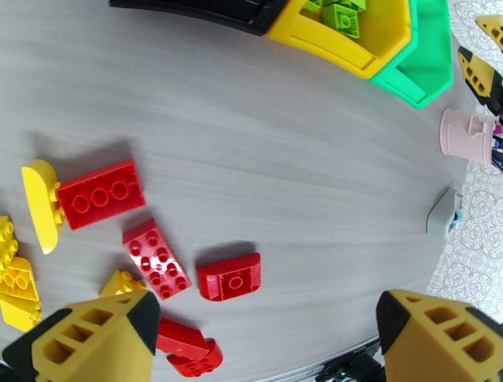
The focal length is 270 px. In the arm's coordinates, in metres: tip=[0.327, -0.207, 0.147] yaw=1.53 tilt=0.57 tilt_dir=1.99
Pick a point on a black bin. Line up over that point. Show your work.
Black bin: at (207, 12)
Where the gripper would land: (176, 209)
Offset right in the picture ≈ 0.014 m
Offset up in the picture ≈ 0.148 m
Picture right, in the arm's axes = (cos(yaw), sin(yaw)) = (cos(1.53), sin(1.53)) = (0.041, 0.999)
Picture up, in the arm's axes = (-sin(yaw), cos(yaw)) = (-0.999, 0.041)
Move = offset right × picture right + offset up × picture up = 0.014 × (0.041, 0.999) + 0.148 × (-0.999, 0.041) = (-0.147, 0.020) m
Goal = tip + move = (0.327, -0.207) + (-0.147, 0.020) = (0.180, -0.187) m
Distance to move = √((-0.147)² + 0.020²) = 0.148 m
Lined up before the move (within 0.02 m)? 0.148 ≥ 0.02, so no
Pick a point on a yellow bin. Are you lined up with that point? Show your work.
Yellow bin: at (327, 46)
Where the gripper would land: (176, 209)
Offset right in the picture ≈ 0.116 m
Offset up in the picture ≈ 0.136 m
Picture right, in the arm's axes = (cos(yaw), sin(yaw)) = (cos(1.53), sin(1.53)) = (0.041, 0.999)
Picture up, in the arm's axes = (-sin(yaw), cos(yaw)) = (-0.999, 0.041)
Move = offset right × picture right + offset up × picture up = 0.116 × (0.041, 0.999) + 0.136 × (-0.999, 0.041) = (-0.131, 0.121) m
Goal = tip + move = (0.327, -0.207) + (-0.131, 0.121) = (0.196, -0.086) m
Distance to move = √((-0.131)² + 0.121²) = 0.178 m
Lined up (within 0.02 m)? 0.178 ≥ 0.02, so no
